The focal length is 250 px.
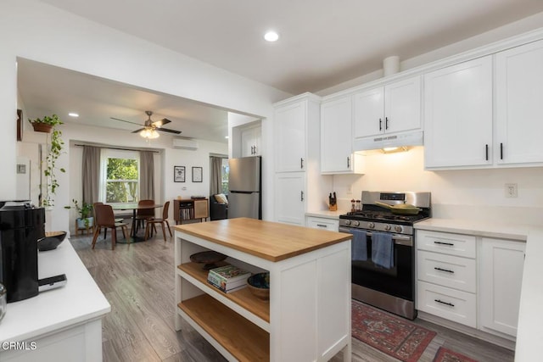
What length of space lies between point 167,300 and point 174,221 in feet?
15.6

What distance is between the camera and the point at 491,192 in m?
2.36

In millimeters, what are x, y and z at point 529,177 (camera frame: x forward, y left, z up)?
(2182, -2225, 29)

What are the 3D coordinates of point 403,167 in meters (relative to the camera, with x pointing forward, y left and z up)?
(2.92, -1.53, 0.16)

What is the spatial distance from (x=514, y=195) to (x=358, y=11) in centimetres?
210

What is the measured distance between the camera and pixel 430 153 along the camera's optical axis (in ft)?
8.03

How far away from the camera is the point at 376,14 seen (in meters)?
2.08

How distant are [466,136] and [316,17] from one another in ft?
5.48

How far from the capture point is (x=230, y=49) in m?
2.61

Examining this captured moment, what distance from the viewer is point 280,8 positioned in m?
2.00

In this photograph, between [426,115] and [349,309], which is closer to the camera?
[349,309]

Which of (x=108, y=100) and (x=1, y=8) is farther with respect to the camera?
(x=108, y=100)

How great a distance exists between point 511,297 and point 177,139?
7.14m

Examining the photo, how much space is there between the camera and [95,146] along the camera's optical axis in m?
6.37

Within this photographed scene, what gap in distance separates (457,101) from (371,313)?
6.91ft

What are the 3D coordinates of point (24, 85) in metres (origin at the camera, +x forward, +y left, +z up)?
(3.39, 3.32, 1.29)

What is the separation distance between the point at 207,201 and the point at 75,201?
3.16 metres

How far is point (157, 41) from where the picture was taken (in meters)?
2.44

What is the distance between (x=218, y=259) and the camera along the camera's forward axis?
6.70 ft

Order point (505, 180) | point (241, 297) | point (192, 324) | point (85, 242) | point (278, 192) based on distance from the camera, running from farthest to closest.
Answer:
point (85, 242)
point (278, 192)
point (505, 180)
point (192, 324)
point (241, 297)

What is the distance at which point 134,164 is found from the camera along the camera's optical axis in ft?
23.3

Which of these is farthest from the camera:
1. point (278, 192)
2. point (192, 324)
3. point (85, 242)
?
point (85, 242)

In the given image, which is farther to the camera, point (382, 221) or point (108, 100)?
point (108, 100)
